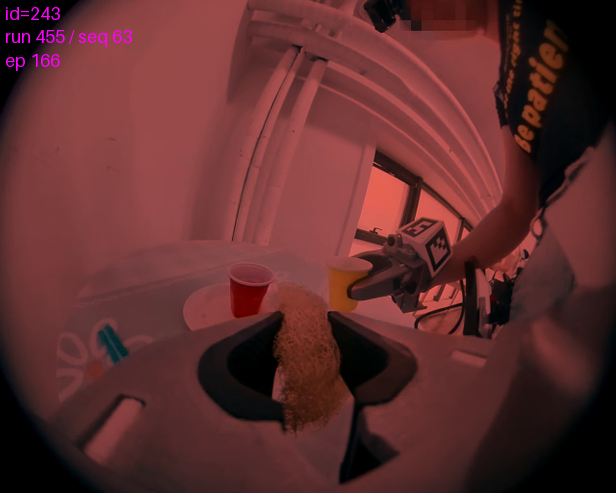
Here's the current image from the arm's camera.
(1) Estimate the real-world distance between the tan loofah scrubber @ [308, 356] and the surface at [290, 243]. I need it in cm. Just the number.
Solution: 94.2
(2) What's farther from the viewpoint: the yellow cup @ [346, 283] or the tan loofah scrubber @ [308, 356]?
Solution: yellow cup
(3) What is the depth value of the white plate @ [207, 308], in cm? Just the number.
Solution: 20.5
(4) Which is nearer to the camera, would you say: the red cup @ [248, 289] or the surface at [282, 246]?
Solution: red cup @ [248, 289]
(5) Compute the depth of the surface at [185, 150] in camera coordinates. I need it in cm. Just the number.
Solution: 51.7
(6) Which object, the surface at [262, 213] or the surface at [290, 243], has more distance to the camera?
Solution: surface at [290, 243]
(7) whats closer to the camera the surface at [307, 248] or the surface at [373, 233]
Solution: surface at [307, 248]
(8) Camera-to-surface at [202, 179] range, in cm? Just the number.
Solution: 76.1
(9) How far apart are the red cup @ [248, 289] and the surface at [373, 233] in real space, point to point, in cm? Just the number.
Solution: 159.2
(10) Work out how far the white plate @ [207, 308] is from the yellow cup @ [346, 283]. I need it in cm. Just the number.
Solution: 22.9
